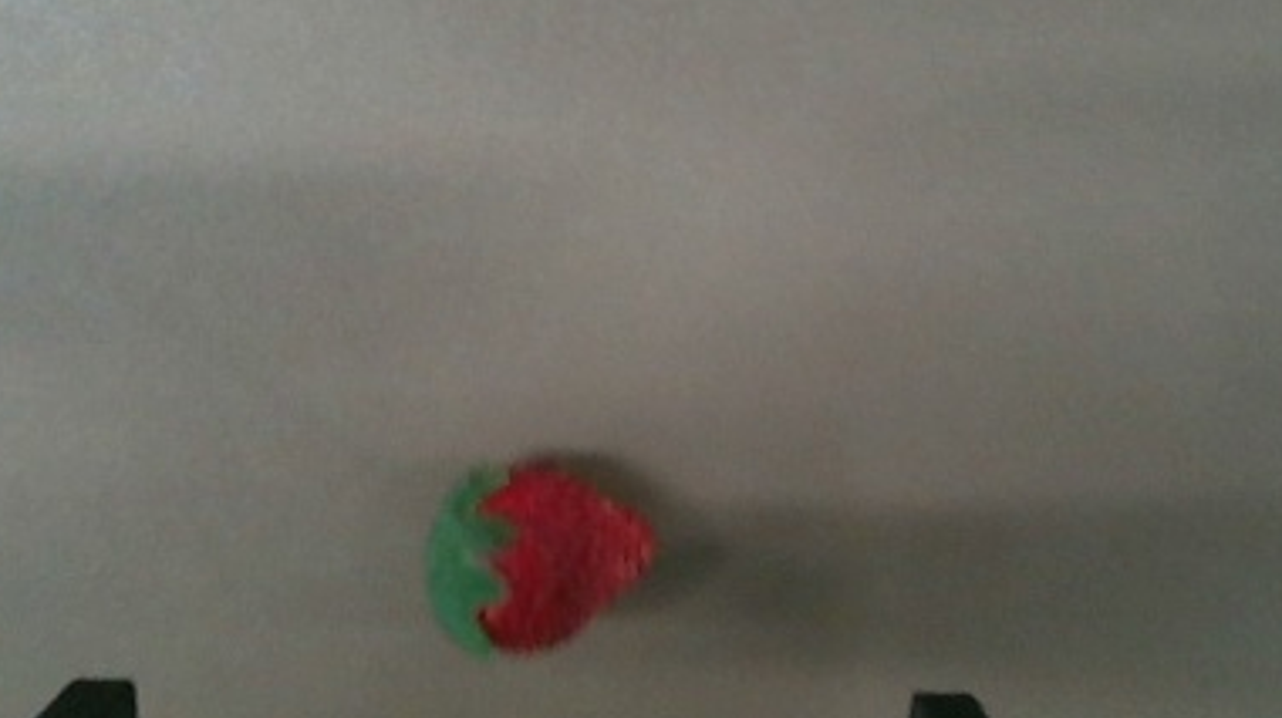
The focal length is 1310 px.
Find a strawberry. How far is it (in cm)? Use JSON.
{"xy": [534, 551], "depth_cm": 20.2}
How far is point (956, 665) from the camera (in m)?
0.225
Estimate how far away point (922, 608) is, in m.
0.224
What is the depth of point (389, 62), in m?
0.209
